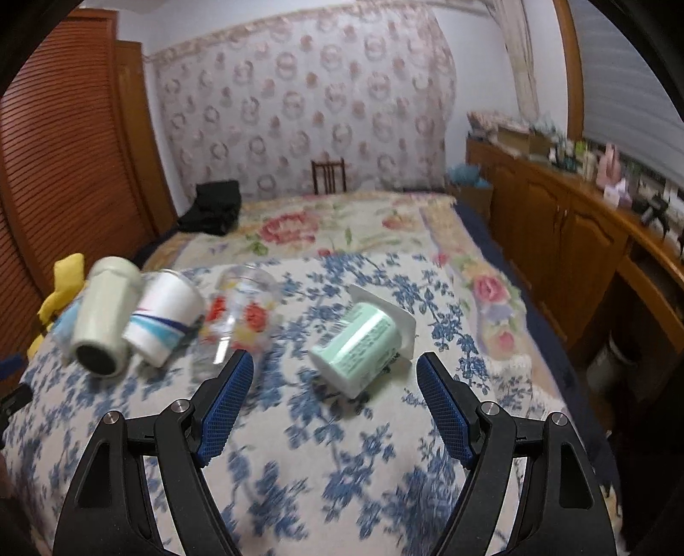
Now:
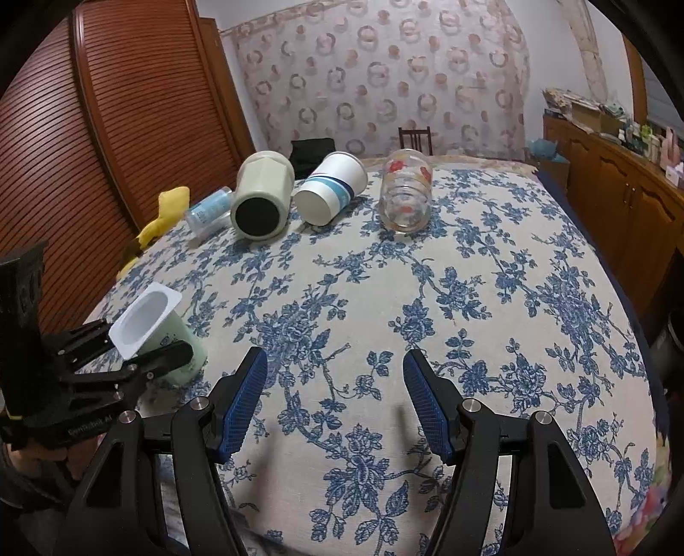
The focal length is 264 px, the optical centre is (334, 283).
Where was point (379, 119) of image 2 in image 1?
[292, 153]
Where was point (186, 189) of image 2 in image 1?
[80, 257]
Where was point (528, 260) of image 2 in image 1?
[384, 446]
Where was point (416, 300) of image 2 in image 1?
[227, 506]
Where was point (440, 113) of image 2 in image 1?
[355, 143]
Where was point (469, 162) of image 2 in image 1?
[381, 199]
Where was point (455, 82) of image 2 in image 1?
[373, 109]
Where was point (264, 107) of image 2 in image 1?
[178, 141]
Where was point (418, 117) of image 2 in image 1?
[332, 149]
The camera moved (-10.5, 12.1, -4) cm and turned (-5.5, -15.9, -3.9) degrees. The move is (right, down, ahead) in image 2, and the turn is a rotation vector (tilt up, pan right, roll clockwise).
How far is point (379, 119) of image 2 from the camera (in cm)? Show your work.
Match in image 1: (292, 153)
Lens distortion: too large to triangulate
Depth ≈ 170.7 cm
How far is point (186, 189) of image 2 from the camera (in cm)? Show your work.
Match in image 1: (80, 257)
Lens distortion: too large to triangulate
Depth ≈ 71.2 cm
